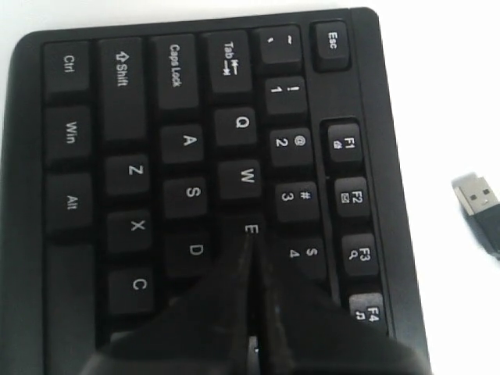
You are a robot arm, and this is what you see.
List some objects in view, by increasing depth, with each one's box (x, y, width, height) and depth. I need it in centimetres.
1. black keyboard: [0, 9, 427, 366], 13.3 cm
2. black USB plug: [452, 173, 48, 86], 15.4 cm

